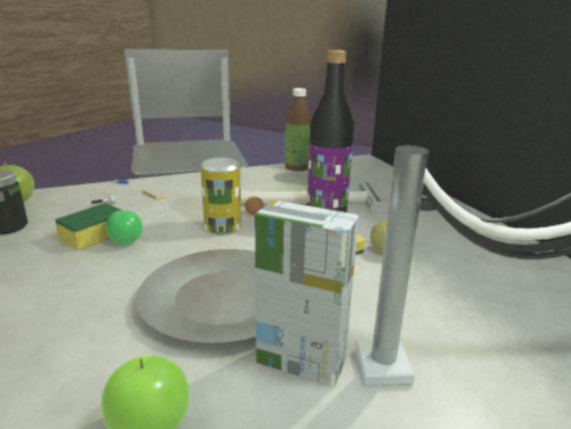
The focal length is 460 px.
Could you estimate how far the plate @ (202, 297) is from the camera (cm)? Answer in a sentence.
In camera coordinates, the plate @ (202, 297) has a depth of 62.3 centimeters.

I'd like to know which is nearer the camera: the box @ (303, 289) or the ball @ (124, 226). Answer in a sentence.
Looking at the box @ (303, 289) and the ball @ (124, 226), the camera sits closer to the box.

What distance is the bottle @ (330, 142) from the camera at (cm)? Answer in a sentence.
The range from the camera to the bottle @ (330, 142) is 76.6 centimeters.

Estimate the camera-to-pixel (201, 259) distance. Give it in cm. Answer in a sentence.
Looking through the camera, pixel (201, 259) is about 69.9 centimeters away.

